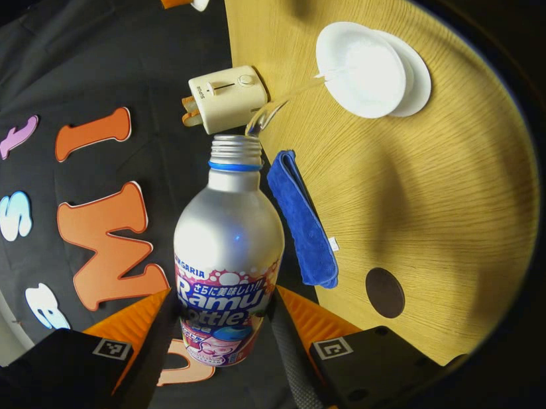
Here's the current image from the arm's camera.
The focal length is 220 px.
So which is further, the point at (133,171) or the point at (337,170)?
point at (133,171)
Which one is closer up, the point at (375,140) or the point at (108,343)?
point at (108,343)
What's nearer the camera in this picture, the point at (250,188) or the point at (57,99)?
point at (250,188)
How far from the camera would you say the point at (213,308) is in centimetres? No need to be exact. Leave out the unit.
9
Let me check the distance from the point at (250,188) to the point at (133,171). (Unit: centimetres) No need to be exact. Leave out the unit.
55
